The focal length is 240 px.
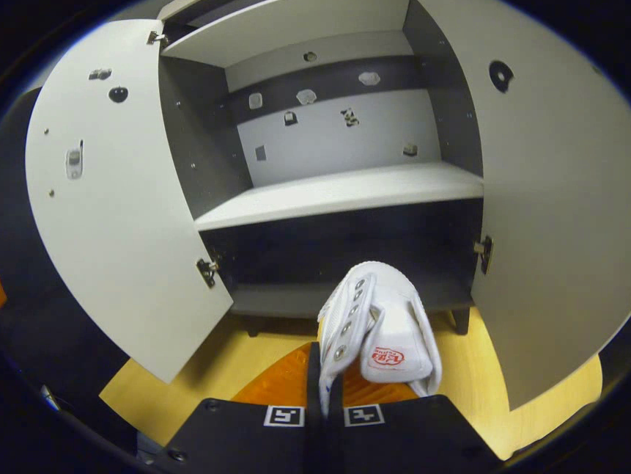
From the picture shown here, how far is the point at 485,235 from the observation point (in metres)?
0.260

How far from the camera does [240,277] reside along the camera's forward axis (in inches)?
20.09

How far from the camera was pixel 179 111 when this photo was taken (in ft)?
1.115

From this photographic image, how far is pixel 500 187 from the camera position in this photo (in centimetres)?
20.3

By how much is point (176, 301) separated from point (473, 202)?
1.626 ft

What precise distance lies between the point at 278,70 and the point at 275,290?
61.0 centimetres

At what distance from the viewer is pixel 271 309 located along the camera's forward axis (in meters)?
0.407

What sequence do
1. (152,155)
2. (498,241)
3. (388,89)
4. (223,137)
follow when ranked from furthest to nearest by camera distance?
(223,137) → (388,89) → (152,155) → (498,241)

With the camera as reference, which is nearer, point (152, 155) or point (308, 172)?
point (152, 155)

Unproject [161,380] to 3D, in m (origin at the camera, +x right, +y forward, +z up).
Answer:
(-0.230, 0.228, -0.239)

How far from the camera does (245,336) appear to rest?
1.640 feet

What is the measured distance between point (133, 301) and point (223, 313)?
0.642ft

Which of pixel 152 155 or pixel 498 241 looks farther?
pixel 152 155

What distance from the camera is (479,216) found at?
0.928 feet

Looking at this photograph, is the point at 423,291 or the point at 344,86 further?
the point at 344,86

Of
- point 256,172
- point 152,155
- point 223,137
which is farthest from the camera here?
point 256,172

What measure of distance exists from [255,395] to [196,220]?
38.4 cm

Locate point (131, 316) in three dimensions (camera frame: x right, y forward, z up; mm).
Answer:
(-245, 223, -118)

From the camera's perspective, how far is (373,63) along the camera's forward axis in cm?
40.6

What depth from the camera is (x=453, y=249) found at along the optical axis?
1.447 feet

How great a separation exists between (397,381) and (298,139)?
0.586 m

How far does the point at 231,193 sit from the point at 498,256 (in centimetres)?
53.4

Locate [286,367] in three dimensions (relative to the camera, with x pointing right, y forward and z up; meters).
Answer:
(-0.015, 0.105, -0.077)
